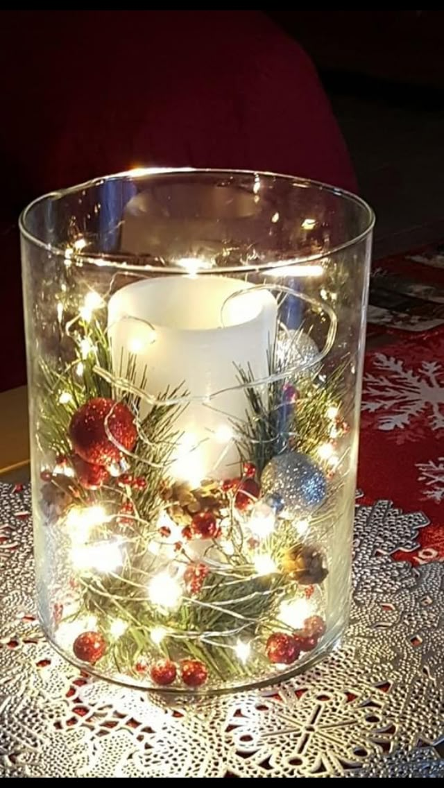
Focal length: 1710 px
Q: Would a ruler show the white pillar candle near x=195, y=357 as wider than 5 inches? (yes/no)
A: No.
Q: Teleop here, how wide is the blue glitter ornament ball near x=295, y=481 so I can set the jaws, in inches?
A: 1.2
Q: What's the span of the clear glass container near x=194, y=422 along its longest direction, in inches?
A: 9.1
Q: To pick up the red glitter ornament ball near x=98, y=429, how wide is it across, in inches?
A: 1.2
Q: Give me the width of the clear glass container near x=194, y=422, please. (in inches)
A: 5.7
